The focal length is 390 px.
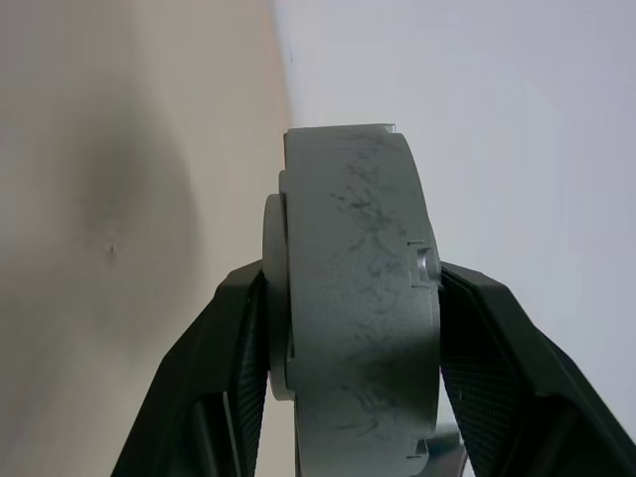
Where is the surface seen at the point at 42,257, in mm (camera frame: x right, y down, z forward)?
(-75, 5, 105)

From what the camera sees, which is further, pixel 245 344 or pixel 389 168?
pixel 389 168

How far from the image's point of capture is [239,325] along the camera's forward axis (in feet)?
0.227

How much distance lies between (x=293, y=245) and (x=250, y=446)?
38mm

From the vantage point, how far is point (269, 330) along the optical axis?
0.084 metres

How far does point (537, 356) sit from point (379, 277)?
0.093 ft

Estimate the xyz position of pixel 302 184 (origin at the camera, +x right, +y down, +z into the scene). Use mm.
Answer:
(-4, -12, 85)

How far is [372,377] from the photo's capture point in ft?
0.238

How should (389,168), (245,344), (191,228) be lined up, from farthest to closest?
(191,228)
(389,168)
(245,344)

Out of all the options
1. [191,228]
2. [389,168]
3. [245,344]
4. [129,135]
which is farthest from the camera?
[191,228]

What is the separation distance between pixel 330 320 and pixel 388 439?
0.096 ft

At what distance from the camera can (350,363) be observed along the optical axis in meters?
0.072

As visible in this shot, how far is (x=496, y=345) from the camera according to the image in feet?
0.214

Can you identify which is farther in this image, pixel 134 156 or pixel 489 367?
pixel 134 156

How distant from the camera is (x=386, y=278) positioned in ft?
0.240

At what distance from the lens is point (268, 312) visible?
84 millimetres

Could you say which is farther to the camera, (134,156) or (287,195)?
(134,156)

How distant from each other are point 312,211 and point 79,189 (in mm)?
87

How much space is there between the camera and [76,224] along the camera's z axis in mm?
120

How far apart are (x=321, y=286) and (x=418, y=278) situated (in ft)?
0.060

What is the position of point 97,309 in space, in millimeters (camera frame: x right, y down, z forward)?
(-71, 22, 125)

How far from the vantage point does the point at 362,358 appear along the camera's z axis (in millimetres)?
72

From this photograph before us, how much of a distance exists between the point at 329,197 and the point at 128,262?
0.323 feet
